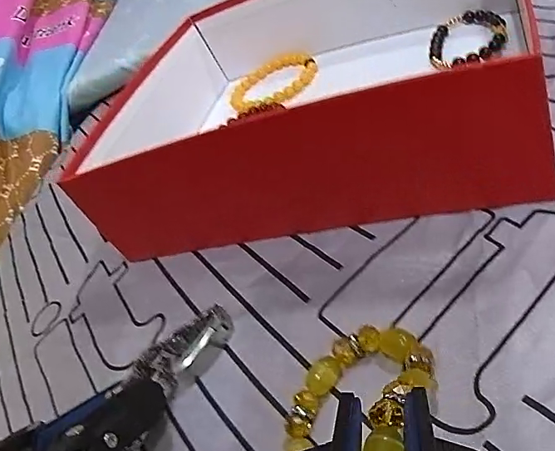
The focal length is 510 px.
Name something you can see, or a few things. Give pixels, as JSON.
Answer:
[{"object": "yellow bead bracelet", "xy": [374, 381]}]

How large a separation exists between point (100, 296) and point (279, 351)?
136 mm

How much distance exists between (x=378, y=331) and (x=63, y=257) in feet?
0.806

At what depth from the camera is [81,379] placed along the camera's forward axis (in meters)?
0.243

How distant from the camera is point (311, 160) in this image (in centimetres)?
19.6

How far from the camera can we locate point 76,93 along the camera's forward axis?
519 millimetres

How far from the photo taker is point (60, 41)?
1.936 ft

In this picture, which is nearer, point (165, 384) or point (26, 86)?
point (165, 384)

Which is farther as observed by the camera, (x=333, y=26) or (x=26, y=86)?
(x=26, y=86)

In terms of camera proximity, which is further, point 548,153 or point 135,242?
point 135,242

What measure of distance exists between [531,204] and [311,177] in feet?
0.286

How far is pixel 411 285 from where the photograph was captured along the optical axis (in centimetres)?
18.5

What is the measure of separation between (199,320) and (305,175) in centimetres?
7.6

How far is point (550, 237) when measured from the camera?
6.64 inches

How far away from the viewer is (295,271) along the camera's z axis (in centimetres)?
21.9

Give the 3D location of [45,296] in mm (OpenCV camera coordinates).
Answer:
(-157, 42, 317)

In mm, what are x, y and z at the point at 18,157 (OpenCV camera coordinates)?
(-296, -82, 529)

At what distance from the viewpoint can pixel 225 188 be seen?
0.720ft
